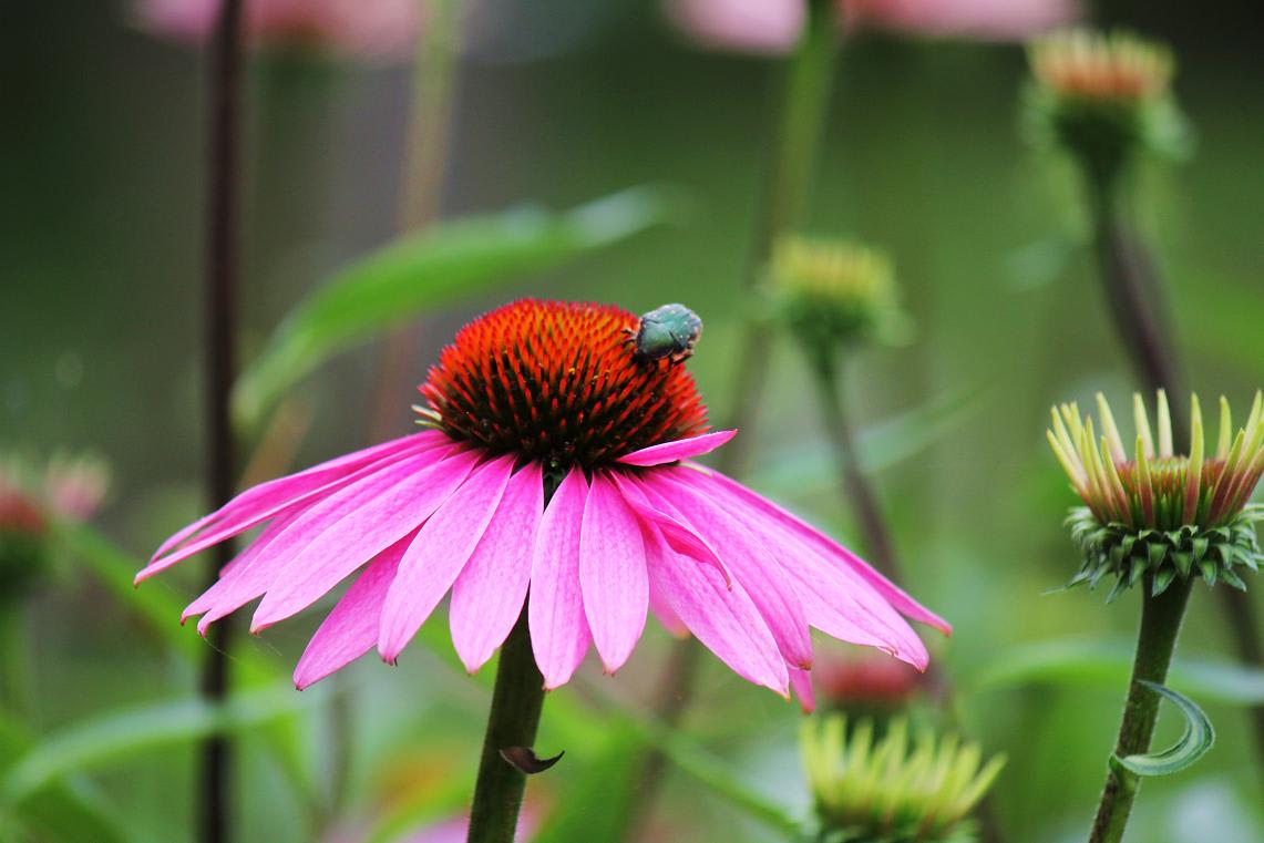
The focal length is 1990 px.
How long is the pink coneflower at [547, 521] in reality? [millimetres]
~86 mm

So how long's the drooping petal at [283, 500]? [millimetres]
~40 mm

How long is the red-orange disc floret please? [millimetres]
~34 mm

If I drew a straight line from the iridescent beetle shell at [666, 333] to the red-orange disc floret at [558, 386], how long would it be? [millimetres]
~17 mm

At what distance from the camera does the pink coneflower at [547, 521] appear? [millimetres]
~215 mm

